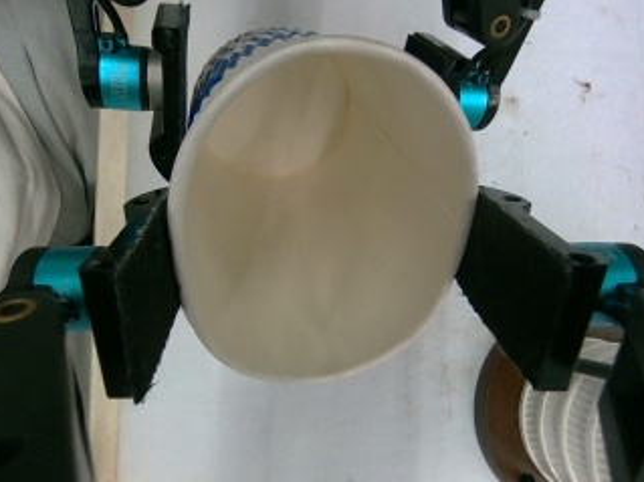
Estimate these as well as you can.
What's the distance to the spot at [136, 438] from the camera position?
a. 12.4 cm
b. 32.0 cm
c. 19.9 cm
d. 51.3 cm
c. 19.9 cm
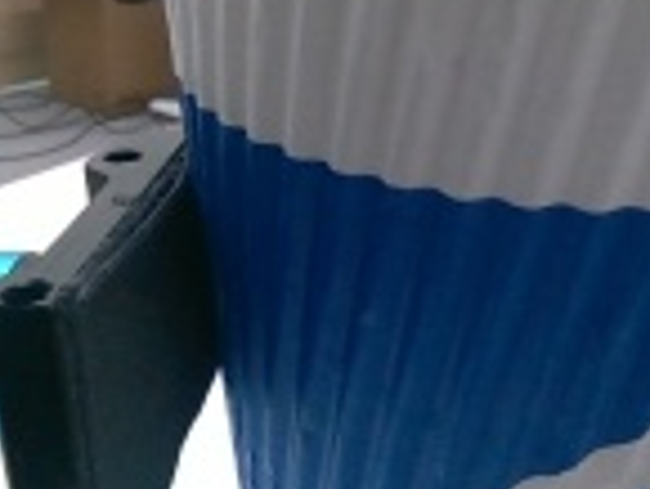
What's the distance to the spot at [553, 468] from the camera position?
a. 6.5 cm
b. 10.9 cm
a. 6.5 cm
